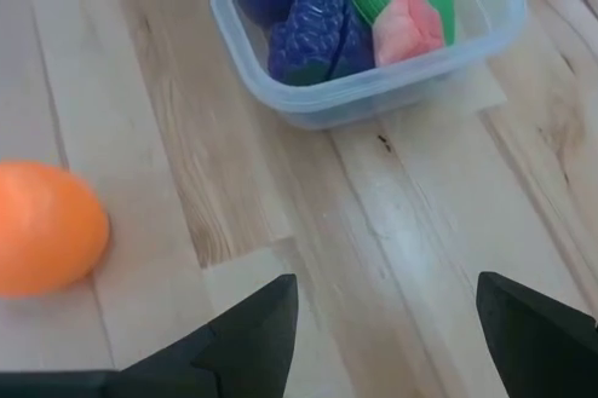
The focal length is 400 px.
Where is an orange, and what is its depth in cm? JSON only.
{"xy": [29, 228], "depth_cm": 13.3}
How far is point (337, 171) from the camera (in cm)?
19.1
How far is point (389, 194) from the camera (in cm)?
18.9
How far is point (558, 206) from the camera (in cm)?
19.2
